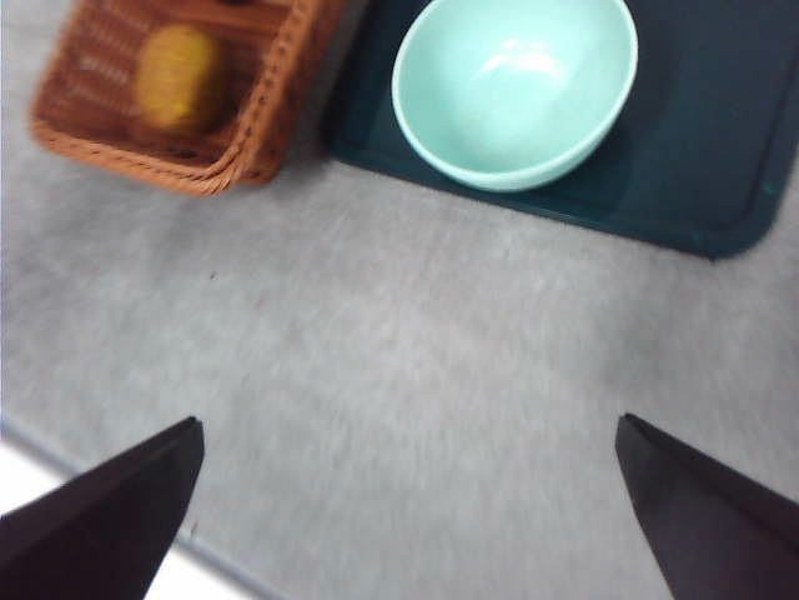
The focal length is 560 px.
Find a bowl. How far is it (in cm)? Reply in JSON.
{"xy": [514, 88], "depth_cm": 33.0}
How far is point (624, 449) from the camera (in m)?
0.118
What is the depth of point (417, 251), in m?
0.336
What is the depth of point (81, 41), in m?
0.387
